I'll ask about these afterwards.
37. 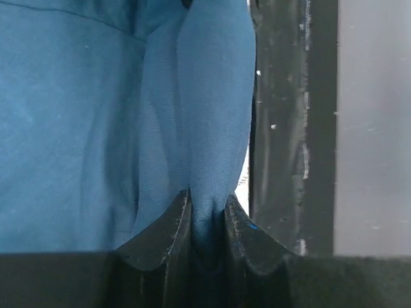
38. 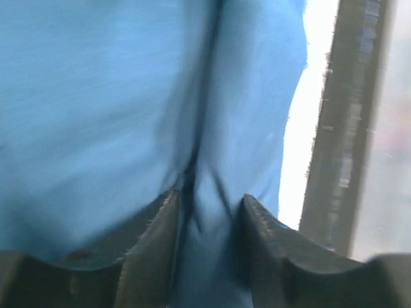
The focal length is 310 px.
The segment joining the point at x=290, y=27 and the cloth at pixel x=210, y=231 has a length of 11 cm.
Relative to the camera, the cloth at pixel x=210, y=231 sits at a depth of 13 cm.
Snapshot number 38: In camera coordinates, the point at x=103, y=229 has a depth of 13 cm.
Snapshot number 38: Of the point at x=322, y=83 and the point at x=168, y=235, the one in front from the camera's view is the point at x=168, y=235.
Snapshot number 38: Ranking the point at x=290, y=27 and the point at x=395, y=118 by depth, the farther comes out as the point at x=395, y=118.
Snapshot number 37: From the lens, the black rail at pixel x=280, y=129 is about 30 cm away.
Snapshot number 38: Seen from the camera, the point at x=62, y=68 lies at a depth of 12 cm.
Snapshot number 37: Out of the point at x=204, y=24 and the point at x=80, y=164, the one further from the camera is the point at x=80, y=164.
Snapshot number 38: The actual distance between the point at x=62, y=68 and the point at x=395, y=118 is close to 41 cm.
